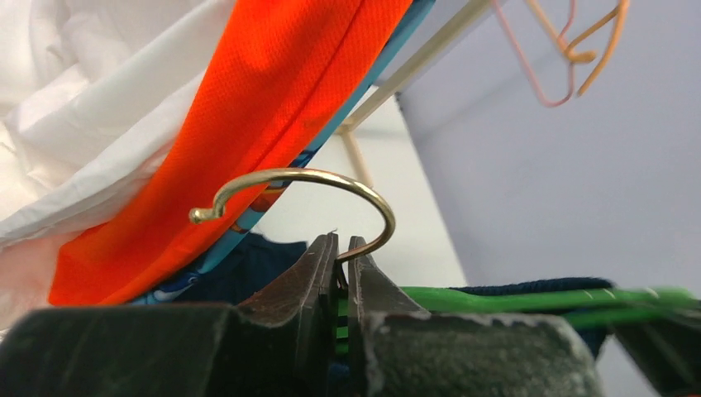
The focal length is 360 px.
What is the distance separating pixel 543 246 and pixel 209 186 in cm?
69.9

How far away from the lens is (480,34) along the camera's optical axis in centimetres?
80.3

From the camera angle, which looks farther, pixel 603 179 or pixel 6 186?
pixel 603 179

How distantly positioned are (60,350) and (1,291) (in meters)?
0.427

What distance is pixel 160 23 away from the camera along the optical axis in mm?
279

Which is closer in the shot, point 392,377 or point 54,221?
point 392,377

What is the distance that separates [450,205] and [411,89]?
329mm

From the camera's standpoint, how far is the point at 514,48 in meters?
0.745

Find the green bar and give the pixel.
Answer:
(529, 300)

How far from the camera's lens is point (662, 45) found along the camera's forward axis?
0.572 m

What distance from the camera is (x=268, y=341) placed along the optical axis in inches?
1.77

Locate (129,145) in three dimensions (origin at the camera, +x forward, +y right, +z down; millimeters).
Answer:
(185, -118, -30)

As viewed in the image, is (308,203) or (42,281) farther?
(308,203)

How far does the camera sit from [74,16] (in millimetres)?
307

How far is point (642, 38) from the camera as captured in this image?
591 mm

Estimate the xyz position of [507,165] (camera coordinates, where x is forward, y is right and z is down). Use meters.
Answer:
(0.766, 0.327, -0.081)

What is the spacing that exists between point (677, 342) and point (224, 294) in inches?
17.06

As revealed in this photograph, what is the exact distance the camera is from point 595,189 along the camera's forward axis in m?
0.646
